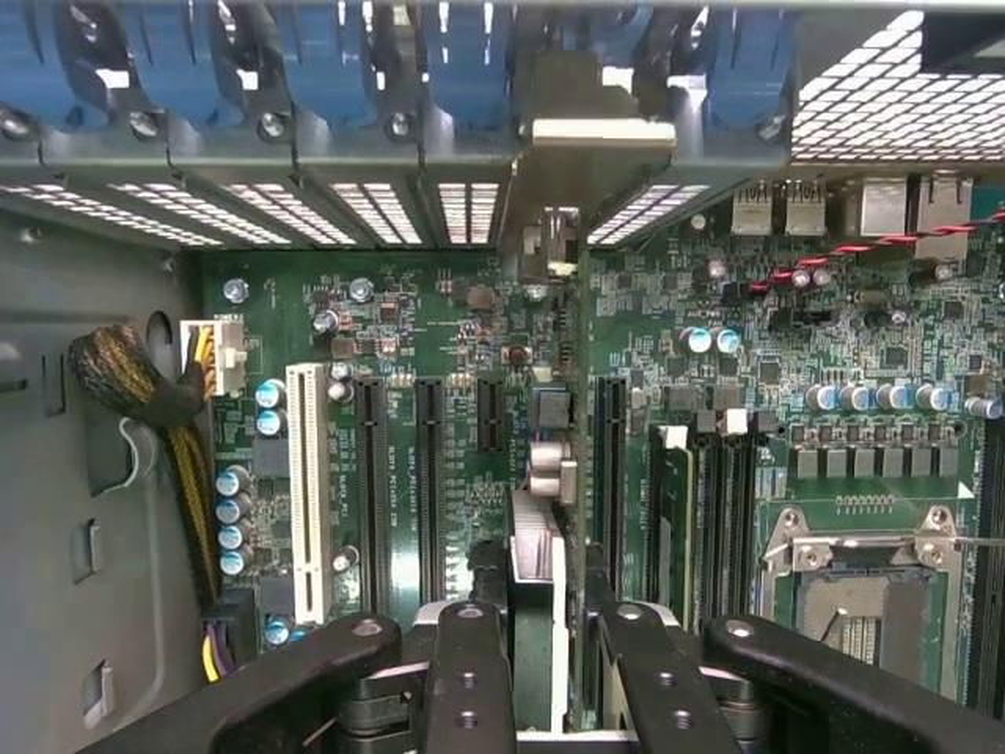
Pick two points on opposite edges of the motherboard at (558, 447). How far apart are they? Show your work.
Real size: about 27.5 cm
Endpoints: (214, 432), (981, 466)
Size in pixels = sqrt((981 - 214)^2 + (466 - 432)^2) = 768 px
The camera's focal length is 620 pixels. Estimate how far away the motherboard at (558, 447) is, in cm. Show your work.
Distance from the camera = focal length * real size / size in pixels = 620 * 27.5 / 768 = 22.2 cm
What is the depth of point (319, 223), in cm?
15.9
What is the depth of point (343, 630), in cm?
10.4
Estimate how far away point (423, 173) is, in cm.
10.9
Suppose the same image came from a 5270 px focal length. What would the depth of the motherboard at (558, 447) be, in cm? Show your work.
Distance from the camera = focal length * real size / size in pixels = 5270 * 27.5 / 768 = 188.7 cm
